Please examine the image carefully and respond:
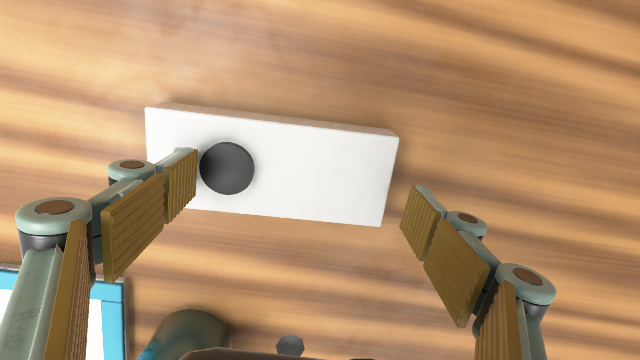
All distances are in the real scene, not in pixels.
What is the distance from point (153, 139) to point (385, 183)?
0.528 feet

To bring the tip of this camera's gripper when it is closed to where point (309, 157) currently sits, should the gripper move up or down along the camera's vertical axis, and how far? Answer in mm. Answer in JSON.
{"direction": "up", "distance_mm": 27}

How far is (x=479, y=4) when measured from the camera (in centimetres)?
22.4

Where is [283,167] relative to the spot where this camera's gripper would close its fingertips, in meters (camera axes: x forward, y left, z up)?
(0.021, 0.015, 0.020)

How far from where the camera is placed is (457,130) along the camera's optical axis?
253 millimetres

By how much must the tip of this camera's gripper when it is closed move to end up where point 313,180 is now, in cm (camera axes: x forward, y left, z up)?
(2.6, -0.6, 1.1)

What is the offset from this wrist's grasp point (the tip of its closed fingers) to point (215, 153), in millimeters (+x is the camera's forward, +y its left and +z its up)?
(9, 58, 28)

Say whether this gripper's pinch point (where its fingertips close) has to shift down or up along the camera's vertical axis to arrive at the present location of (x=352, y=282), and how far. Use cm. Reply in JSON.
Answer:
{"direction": "down", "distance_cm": 8.3}

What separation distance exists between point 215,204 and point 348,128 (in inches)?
4.30

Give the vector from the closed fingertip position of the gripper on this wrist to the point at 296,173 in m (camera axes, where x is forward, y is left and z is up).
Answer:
(0.023, 0.006, 0.016)

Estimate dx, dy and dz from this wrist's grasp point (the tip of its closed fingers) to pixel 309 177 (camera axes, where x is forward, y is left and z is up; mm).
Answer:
(25, -3, 13)

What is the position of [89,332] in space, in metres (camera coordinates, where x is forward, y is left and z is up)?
(0.295, 0.209, -0.138)

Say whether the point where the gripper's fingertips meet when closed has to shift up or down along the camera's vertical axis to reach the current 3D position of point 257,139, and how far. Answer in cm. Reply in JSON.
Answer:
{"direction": "up", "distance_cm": 3.8}

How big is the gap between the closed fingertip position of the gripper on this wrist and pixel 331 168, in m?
0.035

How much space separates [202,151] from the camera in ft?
0.722

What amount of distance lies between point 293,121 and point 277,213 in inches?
2.65

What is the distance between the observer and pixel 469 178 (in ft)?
0.878

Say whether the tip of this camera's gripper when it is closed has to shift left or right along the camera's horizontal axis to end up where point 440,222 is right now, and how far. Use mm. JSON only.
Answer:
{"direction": "right", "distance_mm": 74}

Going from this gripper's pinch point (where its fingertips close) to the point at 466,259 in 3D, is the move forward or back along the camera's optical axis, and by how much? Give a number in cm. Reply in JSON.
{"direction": "back", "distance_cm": 6.2}

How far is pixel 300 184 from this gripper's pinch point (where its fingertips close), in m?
0.028
